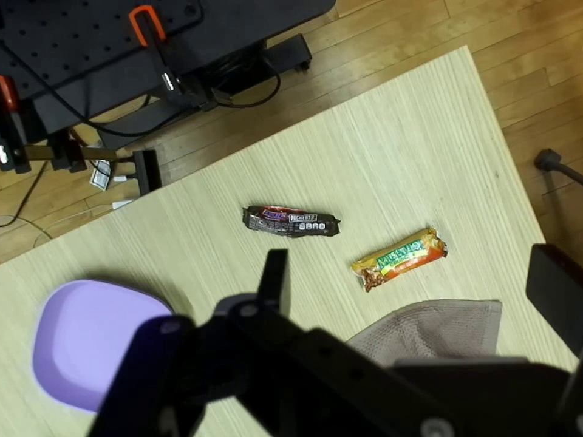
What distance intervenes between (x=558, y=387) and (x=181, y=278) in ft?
1.900

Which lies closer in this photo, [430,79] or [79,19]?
[79,19]

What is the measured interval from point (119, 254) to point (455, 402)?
1.967ft

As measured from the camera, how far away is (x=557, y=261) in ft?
0.445

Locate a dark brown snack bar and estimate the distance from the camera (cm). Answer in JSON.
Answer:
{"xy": [291, 221], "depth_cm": 58.0}

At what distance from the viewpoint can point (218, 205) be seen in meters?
0.605

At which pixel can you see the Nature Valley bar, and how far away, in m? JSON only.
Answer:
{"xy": [401, 260], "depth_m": 0.583}

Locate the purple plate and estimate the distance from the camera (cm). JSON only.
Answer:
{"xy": [85, 340], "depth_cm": 64.3}

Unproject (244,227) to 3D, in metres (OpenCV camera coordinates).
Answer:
(-0.063, 0.013, 0.609)

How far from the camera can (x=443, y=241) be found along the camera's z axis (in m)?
0.599

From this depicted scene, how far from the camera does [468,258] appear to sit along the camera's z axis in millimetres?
604

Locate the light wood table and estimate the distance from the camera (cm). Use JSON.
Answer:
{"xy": [395, 139], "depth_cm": 58.1}

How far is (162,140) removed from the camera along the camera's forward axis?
1.351 m

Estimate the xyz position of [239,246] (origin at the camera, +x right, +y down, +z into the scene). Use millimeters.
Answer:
(-70, 38, 614)

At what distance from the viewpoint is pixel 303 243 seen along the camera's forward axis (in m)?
0.610

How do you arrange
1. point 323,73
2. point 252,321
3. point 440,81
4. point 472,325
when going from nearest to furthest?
point 252,321 < point 440,81 < point 472,325 < point 323,73

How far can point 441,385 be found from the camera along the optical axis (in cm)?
8.7

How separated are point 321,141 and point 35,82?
1.104 feet

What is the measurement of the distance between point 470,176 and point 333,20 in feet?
2.790

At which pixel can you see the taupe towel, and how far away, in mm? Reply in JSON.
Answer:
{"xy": [455, 327], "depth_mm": 617}

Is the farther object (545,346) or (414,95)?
(545,346)

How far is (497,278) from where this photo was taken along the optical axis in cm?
60.7

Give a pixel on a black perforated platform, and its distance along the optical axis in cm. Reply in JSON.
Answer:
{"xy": [73, 43], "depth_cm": 51.0}
